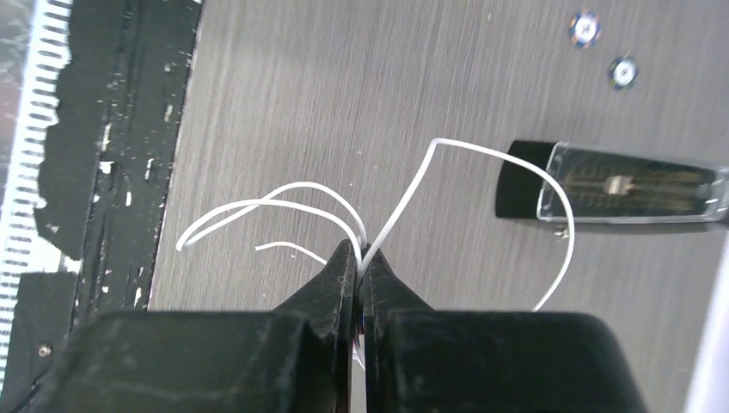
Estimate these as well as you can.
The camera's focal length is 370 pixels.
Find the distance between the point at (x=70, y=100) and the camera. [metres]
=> I'd say 0.328 m.
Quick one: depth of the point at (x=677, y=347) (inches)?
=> About 19.9 in from the camera.
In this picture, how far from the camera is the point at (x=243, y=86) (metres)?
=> Roughly 0.361 m.
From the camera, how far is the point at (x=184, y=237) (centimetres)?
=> The point at (x=184, y=237) sits about 35.6 cm away.
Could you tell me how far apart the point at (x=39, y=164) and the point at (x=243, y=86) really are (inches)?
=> Approximately 7.5 in.
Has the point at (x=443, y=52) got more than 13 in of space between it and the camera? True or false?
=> True
